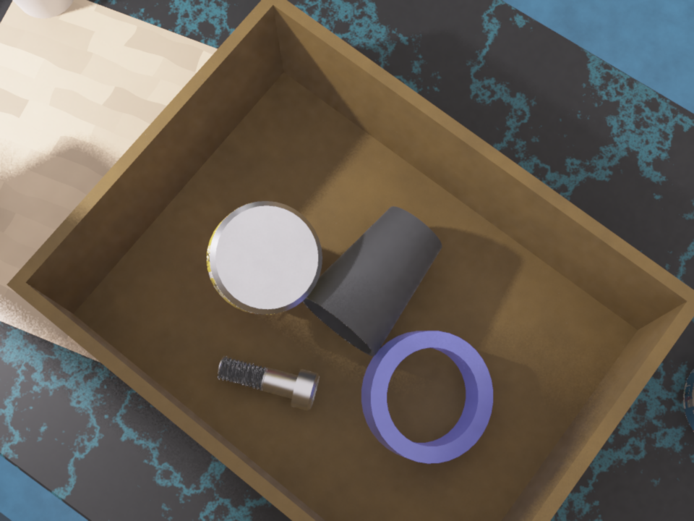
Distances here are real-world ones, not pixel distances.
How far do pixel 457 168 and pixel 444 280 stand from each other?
0.100 m

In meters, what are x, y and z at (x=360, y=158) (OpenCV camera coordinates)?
(0.012, -0.089, 0.808)

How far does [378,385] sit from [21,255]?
0.332m

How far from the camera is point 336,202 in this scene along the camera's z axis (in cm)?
79.8

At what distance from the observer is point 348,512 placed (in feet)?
2.408

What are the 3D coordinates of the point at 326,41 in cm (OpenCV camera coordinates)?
(-1.6, -16.8, 70.8)

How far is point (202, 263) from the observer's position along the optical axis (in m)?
0.786

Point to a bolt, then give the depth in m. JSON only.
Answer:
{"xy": [272, 380], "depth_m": 0.735}

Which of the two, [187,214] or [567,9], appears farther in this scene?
[567,9]

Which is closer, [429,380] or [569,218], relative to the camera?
[569,218]

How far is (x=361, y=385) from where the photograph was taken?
2.491ft

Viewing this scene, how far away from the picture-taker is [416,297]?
2.551 ft

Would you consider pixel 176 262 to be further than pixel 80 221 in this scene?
Yes

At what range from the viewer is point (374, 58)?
83.9cm

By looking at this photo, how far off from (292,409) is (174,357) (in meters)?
0.108

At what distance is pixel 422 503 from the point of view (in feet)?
2.413

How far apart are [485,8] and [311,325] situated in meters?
0.336

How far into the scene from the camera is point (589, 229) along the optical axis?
0.670 metres
